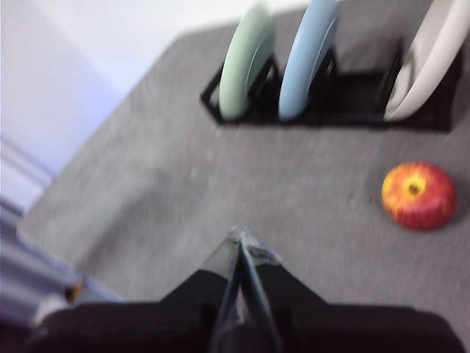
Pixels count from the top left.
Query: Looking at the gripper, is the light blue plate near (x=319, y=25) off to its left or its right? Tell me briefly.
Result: Right, as far as I can tell.
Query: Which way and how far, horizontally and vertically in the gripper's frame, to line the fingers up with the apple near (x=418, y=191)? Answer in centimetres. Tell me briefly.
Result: Move 18 centimetres right and 6 centimetres down.
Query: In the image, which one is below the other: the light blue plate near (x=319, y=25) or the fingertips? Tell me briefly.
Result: The fingertips appear below the light blue plate near (x=319, y=25) in the image.
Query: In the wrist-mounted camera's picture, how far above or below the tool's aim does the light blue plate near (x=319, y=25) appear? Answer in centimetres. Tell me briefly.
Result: Go 10 centimetres up.
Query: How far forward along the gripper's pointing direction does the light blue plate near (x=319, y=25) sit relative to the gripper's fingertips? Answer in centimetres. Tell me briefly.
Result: That'd be 32 centimetres.
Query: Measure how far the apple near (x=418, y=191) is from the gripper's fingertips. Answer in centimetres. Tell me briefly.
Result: The fingertips are 27 centimetres from the apple near (x=418, y=191).
